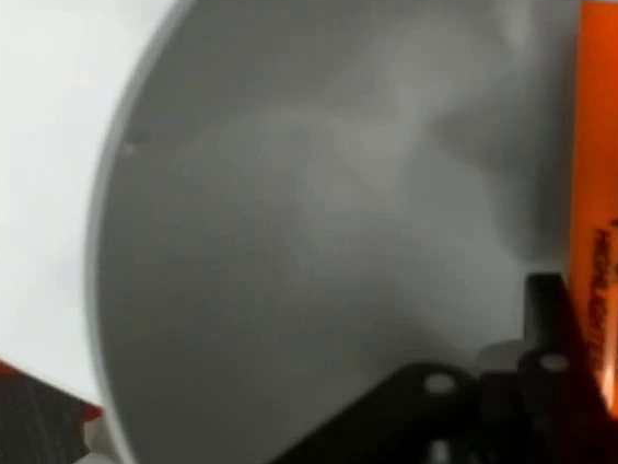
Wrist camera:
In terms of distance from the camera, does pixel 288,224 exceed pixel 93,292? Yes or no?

Yes.

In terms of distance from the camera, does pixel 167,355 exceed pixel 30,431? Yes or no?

No.

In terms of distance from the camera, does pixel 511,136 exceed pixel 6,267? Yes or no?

No.

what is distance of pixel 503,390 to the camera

Roughly 12.5 cm.

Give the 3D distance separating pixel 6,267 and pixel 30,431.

Roughly 109.7 cm.

